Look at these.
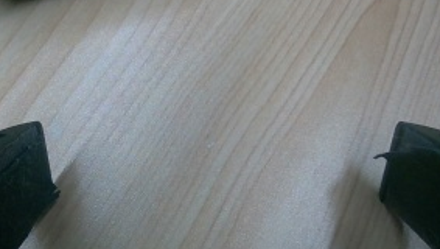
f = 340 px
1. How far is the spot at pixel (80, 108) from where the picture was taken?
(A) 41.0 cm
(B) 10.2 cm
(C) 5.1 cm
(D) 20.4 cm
B
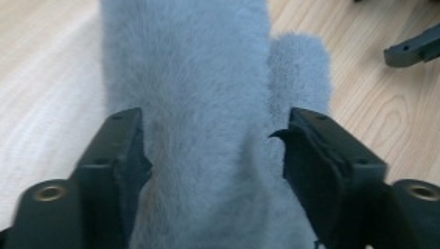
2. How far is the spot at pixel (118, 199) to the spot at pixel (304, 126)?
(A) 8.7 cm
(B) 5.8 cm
B
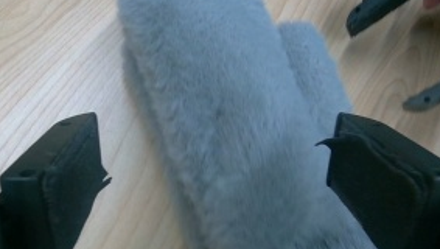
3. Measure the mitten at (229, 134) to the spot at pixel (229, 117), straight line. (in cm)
0.8 cm.
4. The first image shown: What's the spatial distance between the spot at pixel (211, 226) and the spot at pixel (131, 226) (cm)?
2.2 cm.
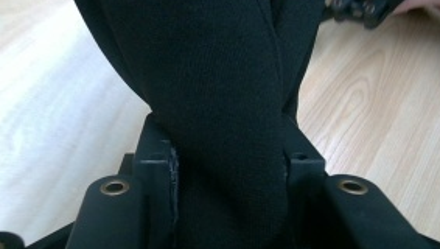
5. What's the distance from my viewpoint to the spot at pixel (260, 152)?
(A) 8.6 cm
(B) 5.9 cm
A
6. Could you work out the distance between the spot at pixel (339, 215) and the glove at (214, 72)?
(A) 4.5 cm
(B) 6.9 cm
A
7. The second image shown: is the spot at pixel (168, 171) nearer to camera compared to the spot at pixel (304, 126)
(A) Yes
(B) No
B
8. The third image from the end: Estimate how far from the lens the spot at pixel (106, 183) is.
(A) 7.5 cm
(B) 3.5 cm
A
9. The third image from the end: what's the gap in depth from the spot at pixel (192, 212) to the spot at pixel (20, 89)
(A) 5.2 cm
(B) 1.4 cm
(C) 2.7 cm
A
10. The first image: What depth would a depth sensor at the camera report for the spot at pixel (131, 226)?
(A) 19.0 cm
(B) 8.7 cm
B
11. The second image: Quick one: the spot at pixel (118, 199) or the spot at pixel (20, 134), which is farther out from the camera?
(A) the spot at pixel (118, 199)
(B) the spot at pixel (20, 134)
B
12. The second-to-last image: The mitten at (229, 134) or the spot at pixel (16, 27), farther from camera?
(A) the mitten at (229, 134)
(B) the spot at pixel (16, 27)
B
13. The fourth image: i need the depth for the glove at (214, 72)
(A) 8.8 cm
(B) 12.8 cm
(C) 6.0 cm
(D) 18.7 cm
A
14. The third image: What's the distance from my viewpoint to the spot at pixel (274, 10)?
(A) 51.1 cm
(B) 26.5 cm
B
